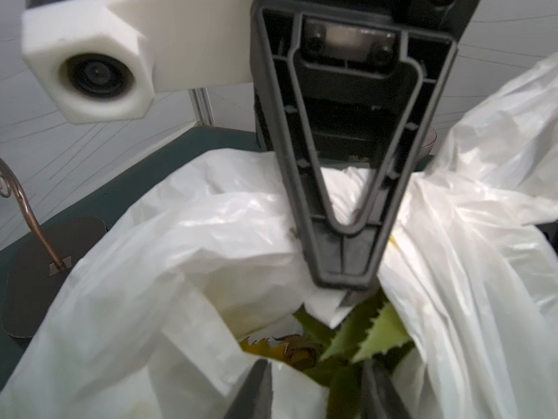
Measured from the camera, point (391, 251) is eighty-three millimetres away.
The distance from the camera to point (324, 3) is one hundred one millimetres.
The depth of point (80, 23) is one hundred three millimetres.
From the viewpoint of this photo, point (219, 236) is eighty-eight millimetres away.
